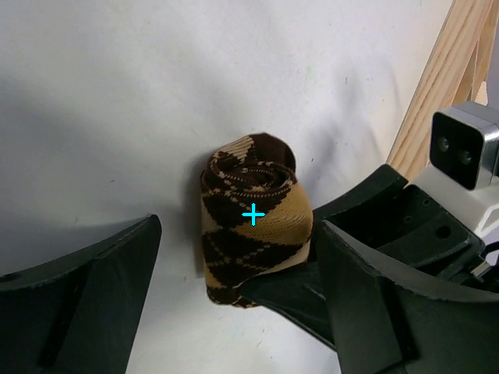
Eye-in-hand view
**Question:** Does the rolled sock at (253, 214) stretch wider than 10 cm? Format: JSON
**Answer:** {"value": false}

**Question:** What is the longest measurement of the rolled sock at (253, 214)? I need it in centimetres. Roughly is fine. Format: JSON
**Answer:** {"value_cm": 8}

